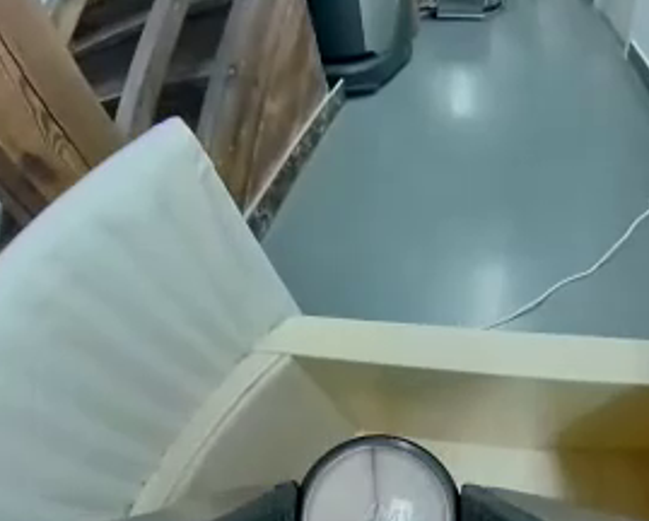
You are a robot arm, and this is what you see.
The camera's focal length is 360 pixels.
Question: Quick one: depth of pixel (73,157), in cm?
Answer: about 44.0 cm

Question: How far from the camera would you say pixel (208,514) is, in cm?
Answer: about 7.9 cm

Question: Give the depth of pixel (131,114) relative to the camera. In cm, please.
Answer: about 55.6 cm

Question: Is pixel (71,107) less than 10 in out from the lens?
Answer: no

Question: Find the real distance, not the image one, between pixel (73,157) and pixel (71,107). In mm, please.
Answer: about 65 mm

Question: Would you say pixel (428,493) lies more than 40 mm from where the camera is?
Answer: yes

